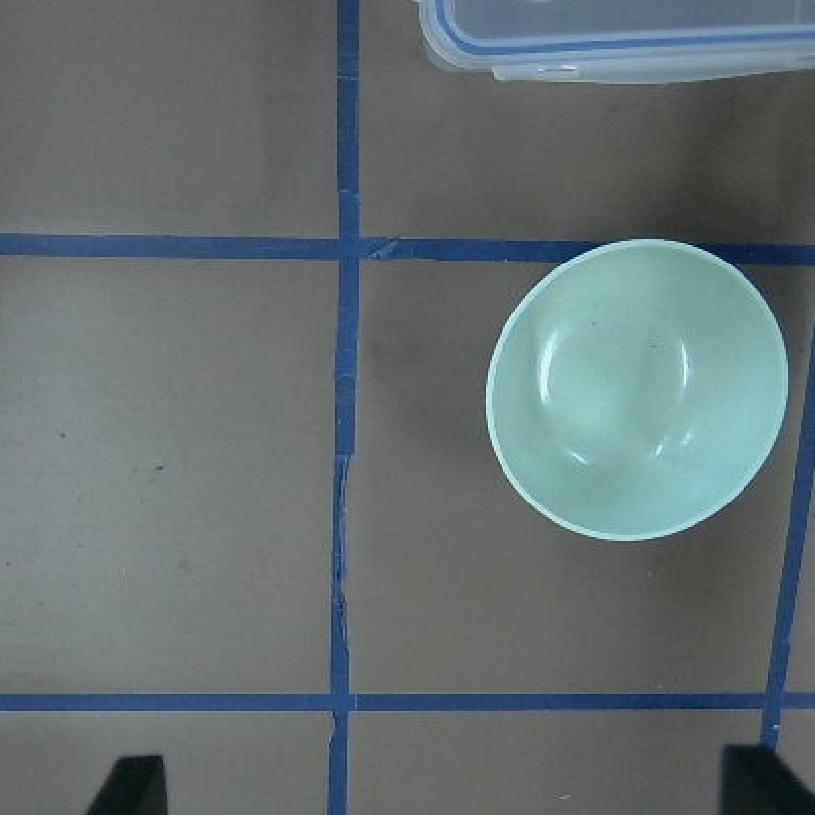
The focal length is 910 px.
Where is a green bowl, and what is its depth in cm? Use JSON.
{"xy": [639, 388], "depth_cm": 45.2}
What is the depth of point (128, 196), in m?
0.430
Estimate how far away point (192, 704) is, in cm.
49.1
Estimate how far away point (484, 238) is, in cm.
44.0
